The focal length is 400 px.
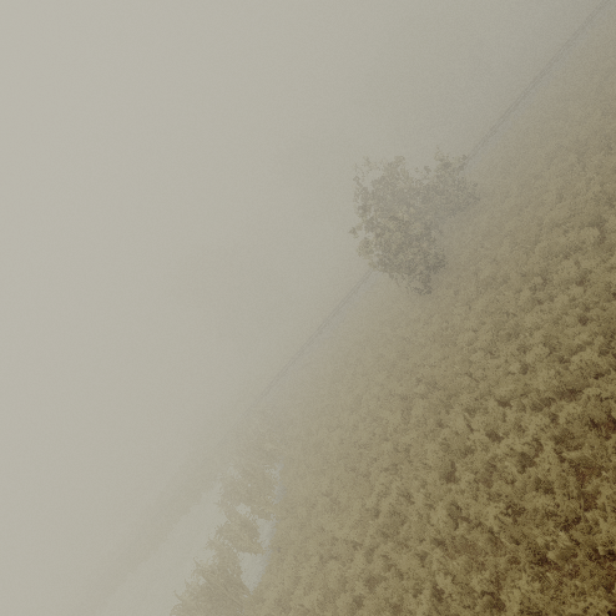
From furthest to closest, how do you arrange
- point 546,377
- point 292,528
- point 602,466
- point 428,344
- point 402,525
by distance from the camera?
point 428,344, point 292,528, point 402,525, point 546,377, point 602,466

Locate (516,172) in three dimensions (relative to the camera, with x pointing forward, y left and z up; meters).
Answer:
(22.49, -11.79, 7.56)

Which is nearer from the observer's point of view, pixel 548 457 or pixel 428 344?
pixel 548 457

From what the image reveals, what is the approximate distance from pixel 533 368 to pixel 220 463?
27.2 metres

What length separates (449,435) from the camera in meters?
11.3

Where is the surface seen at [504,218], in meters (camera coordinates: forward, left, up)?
(19.55, -9.68, 4.34)

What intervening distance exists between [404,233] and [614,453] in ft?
47.3

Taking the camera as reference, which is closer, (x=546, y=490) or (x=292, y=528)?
(x=546, y=490)

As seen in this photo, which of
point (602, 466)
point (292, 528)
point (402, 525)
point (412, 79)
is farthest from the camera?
point (412, 79)

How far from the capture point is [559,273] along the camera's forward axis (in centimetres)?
1208

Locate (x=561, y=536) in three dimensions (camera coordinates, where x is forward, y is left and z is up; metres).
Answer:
(6.76, -4.53, -4.09)

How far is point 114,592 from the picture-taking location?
3464 cm

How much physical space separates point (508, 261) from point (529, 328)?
5010 millimetres

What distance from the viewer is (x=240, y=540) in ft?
53.8

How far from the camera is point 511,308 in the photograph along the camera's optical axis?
43.9 ft

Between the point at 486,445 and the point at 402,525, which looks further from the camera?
the point at 402,525

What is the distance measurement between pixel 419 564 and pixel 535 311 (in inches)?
318

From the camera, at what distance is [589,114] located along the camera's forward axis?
20.1m

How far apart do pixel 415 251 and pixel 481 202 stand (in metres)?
7.32

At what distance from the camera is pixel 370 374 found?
63.4 feet

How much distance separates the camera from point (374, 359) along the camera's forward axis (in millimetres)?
20462
